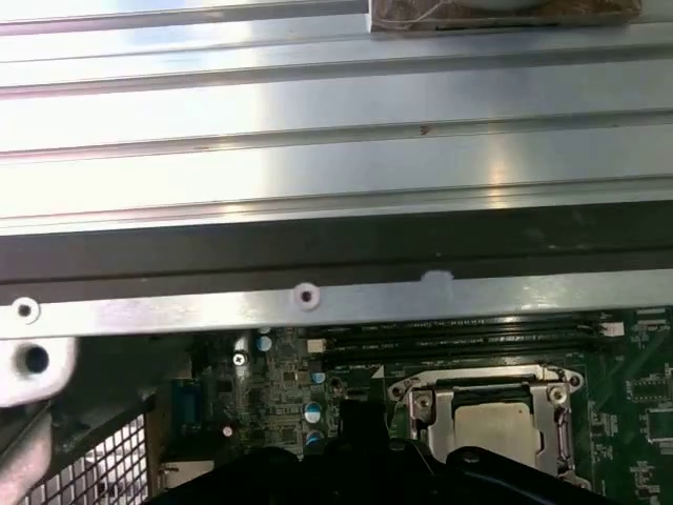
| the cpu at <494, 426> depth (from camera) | 8in. |
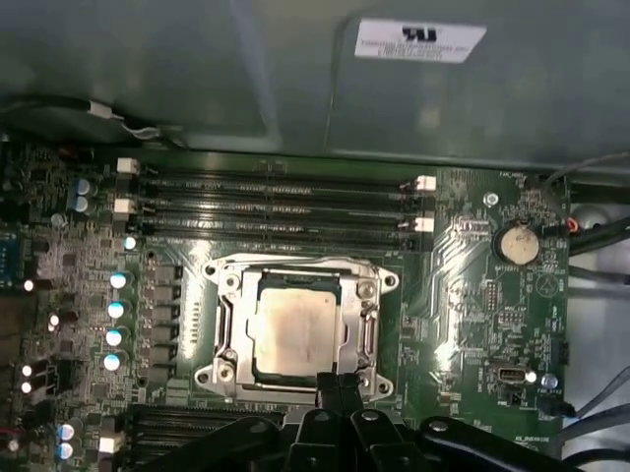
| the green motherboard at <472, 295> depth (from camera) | 8in. |
